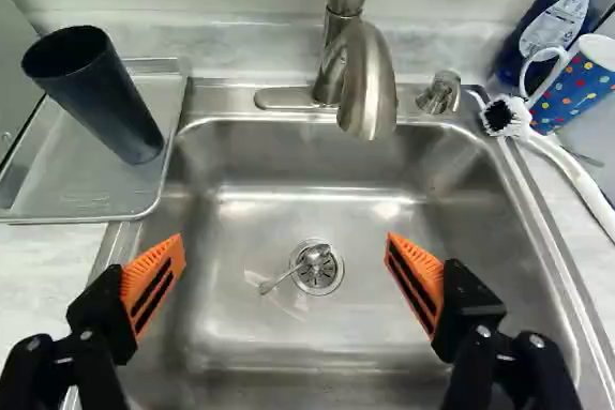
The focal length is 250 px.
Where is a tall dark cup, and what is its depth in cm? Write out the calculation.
Position in the image: (102, 99)
Edges: (76, 120), (127, 69)
Apparent size = √((127 - 76)² + (120 - 69)²) = 72 px
Real size ≈ 8.0 cm
Depth = focal length · real size / apparent size = 250 · 8.0 / 72 = 27.8 cm
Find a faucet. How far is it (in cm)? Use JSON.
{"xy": [364, 86], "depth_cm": 20.3}
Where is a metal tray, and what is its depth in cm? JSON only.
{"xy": [69, 198], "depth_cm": 34.7}
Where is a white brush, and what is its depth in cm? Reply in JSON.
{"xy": [561, 165], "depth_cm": 37.6}
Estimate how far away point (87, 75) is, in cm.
24.7
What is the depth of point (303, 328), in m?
0.460
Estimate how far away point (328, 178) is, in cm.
54.5
